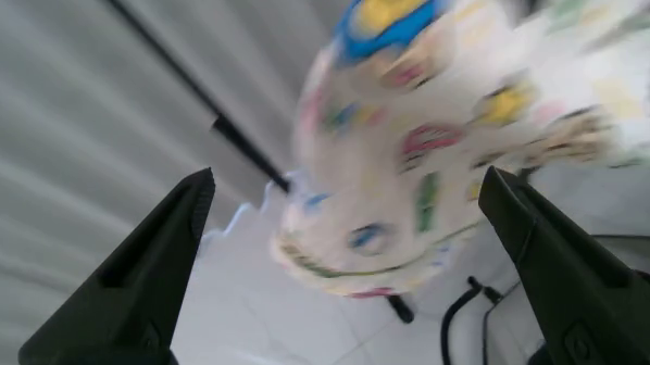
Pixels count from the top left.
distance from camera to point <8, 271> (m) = 1.185
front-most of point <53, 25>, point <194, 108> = point <53, 25>
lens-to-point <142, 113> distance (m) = 1.143
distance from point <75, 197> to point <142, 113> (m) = 0.368
